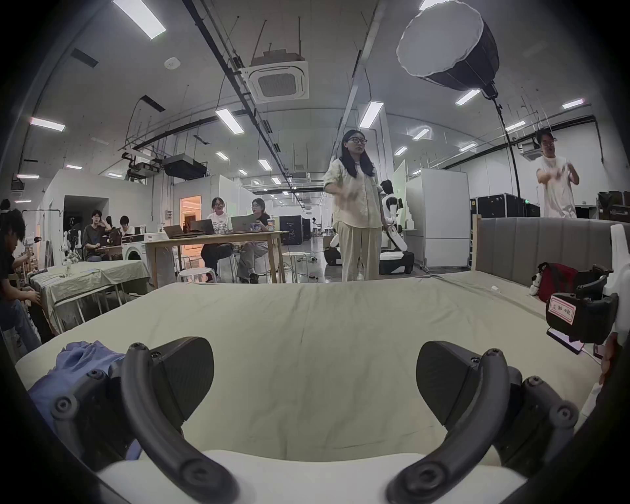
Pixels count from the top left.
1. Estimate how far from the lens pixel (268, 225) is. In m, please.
approximately 2.17 metres
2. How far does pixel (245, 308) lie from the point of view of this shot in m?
approximately 0.64 metres
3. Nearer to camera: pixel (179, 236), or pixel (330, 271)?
pixel (179, 236)
